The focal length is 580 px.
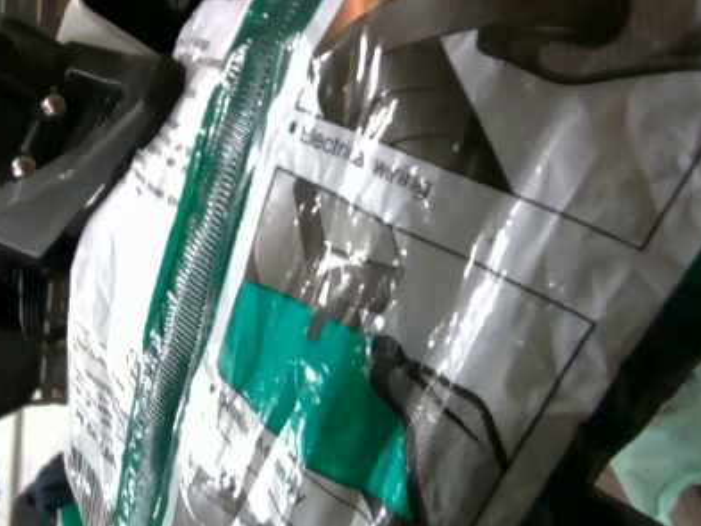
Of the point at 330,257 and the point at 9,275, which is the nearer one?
the point at 330,257

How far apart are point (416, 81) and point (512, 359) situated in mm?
38

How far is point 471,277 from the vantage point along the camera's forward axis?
0.07 meters

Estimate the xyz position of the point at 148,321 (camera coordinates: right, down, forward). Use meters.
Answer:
(-0.039, 0.011, 0.108)

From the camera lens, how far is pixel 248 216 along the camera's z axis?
0.302 ft

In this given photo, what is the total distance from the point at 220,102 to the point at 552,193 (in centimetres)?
5.8

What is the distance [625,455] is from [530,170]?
0.475ft

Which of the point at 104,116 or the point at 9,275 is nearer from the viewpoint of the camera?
the point at 104,116

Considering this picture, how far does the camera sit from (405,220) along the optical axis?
0.260 ft

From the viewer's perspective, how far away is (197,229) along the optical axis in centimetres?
10.0

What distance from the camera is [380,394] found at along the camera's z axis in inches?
3.14

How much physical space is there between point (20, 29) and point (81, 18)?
0.107ft

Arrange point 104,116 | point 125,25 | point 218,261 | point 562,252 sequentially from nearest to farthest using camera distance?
point 562,252 → point 218,261 → point 104,116 → point 125,25

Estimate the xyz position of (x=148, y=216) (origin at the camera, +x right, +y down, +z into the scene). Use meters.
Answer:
(-0.042, -0.010, 0.115)

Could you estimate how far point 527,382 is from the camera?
7.2 centimetres

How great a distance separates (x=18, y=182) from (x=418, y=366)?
0.13 metres

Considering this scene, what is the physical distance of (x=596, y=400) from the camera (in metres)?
0.07

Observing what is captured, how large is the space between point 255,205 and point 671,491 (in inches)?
6.07

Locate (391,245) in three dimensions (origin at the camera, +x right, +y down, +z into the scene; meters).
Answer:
(0.005, -0.002, 0.080)

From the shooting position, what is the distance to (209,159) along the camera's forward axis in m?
0.10

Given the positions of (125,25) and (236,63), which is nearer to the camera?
(236,63)

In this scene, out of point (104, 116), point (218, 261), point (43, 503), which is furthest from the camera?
point (43, 503)

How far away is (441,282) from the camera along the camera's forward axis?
0.08m
